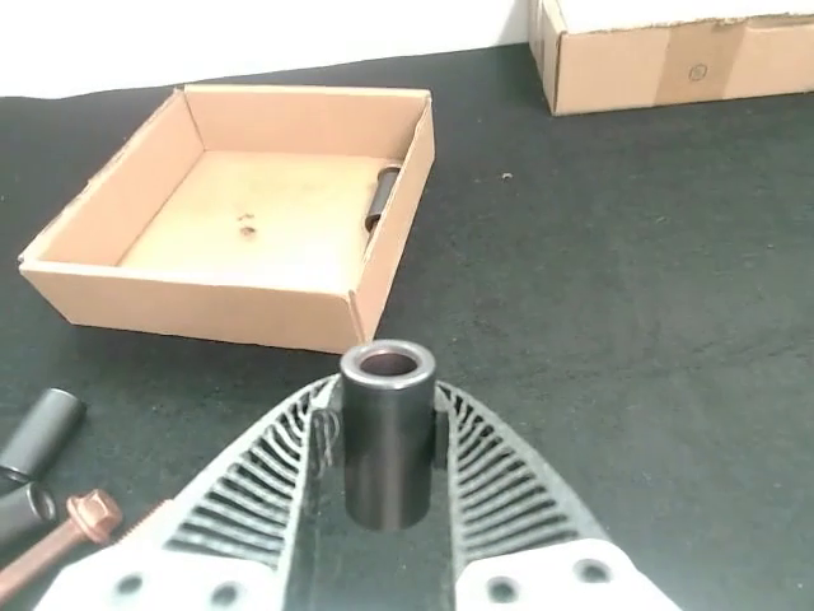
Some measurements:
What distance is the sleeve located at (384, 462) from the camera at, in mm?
118 mm
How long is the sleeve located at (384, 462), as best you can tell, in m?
0.041 m
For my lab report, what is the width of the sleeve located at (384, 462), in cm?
1.9 cm
